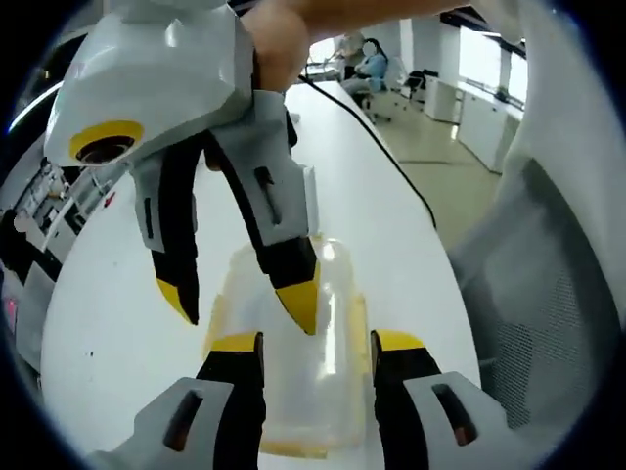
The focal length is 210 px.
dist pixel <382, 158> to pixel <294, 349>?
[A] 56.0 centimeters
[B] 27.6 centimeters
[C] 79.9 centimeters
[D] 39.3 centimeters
[D]
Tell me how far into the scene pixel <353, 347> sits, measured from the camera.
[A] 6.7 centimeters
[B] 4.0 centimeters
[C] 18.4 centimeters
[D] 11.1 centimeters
[C]
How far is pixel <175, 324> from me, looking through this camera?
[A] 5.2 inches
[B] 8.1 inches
[B]
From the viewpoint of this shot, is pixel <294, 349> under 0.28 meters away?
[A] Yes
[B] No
[A]
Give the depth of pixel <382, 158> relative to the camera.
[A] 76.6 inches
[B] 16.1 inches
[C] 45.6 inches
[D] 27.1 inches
[B]
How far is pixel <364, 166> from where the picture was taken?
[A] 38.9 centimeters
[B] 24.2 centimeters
[A]
